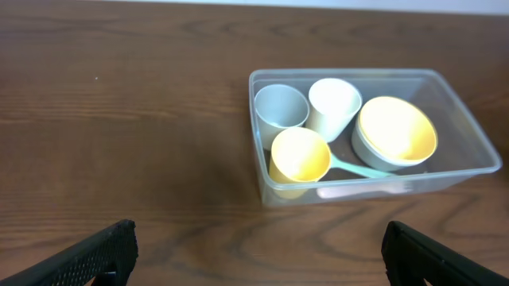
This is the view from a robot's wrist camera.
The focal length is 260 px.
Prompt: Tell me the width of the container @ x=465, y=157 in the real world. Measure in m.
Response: 0.195 meters

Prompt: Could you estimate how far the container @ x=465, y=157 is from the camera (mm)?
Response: 364 millimeters

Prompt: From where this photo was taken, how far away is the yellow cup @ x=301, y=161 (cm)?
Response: 34.6 centimeters

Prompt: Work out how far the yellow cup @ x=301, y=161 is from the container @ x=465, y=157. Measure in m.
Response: 0.240 meters

